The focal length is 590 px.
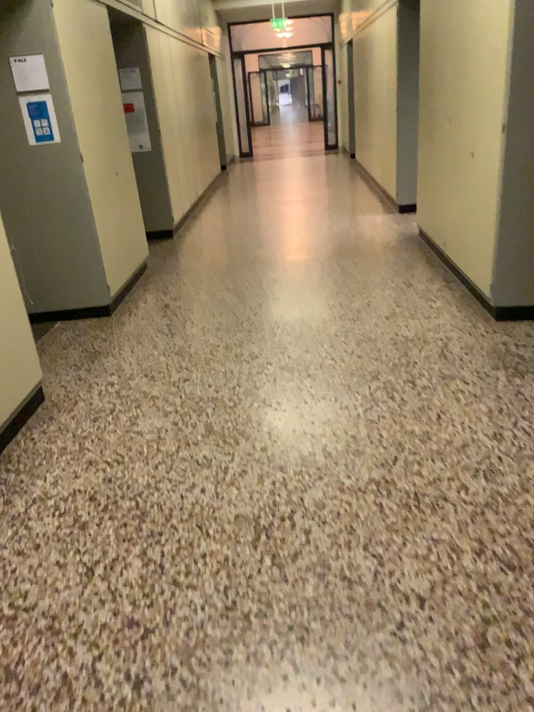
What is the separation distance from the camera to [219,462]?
8.59 ft

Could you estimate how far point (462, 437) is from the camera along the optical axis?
103 inches

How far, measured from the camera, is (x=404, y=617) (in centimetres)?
178

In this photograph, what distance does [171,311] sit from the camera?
4.49 m

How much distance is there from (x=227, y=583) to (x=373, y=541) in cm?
53

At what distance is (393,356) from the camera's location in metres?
3.47

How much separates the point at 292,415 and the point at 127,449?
809mm

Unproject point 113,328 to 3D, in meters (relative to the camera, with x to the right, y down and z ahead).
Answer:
(-1.11, -0.20, 4.26)

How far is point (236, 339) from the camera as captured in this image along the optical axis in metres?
3.88

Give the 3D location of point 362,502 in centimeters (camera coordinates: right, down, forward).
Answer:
(37, 56, 229)

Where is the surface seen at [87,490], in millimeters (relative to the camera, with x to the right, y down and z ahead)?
(-750, 565, 2492)

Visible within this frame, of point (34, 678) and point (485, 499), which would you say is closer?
point (34, 678)

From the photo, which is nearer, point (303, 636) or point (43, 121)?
point (303, 636)

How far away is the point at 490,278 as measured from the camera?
3604 mm

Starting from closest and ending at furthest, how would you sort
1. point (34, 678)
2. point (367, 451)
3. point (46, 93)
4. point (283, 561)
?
point (34, 678), point (283, 561), point (367, 451), point (46, 93)

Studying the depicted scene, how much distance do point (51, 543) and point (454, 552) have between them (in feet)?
4.73

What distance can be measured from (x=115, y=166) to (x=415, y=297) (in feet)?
8.19

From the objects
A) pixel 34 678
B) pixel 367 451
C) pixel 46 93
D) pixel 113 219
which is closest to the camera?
pixel 34 678

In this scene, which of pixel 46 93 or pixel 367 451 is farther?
pixel 46 93

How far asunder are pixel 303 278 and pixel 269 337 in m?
1.25

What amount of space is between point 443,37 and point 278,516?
3853 mm

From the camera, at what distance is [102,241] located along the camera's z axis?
430 centimetres

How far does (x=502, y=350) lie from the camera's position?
3425mm
